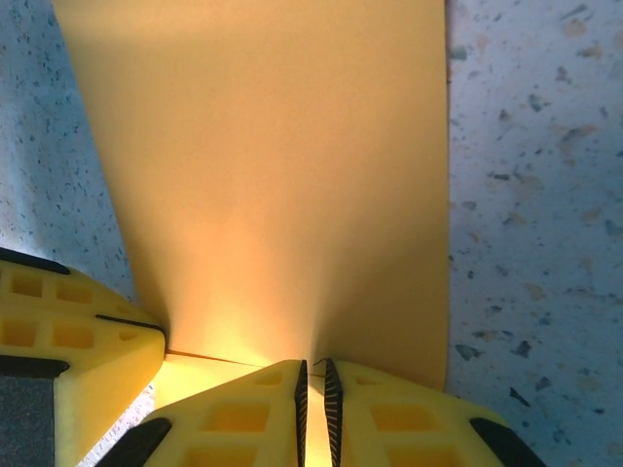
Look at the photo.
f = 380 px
The depth of the paper at (274,175) is three inches.
To center on the paper at (274,175), the arm must translate left.
In the wrist camera image, pointing straight at the paper at (274,175) requires the gripper to move up.
